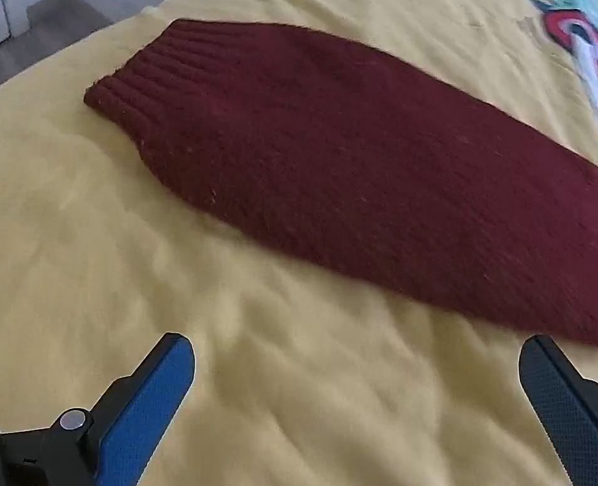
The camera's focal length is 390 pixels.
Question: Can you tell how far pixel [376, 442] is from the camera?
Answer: Estimated at 5.7 inches.

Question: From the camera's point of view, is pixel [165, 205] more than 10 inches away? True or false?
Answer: false

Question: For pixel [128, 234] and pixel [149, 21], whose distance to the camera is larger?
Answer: I'd go with pixel [149, 21].

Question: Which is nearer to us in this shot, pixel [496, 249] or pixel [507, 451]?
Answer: Pretty sure it's pixel [507, 451].

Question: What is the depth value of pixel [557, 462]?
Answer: The depth is 5.5 inches.

